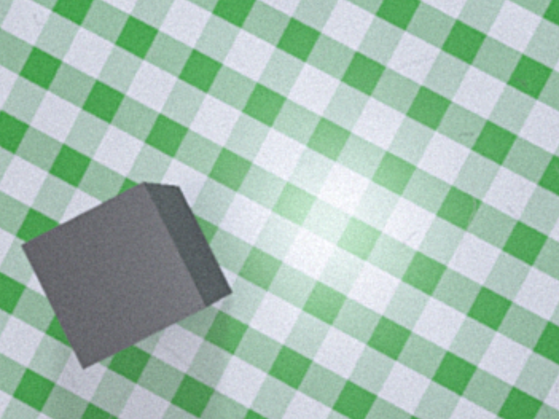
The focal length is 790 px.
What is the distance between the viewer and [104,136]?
281 millimetres

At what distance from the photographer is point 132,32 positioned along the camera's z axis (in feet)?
0.917

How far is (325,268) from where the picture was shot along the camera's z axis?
0.889 ft

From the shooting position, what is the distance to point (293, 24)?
27.2 centimetres

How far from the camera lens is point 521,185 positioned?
26.2 centimetres

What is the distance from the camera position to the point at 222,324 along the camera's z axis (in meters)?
0.276

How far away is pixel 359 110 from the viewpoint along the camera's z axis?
0.884 ft

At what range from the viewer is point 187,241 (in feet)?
0.822

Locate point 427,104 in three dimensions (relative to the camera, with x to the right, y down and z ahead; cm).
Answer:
(5.1, -3.6, 26.6)
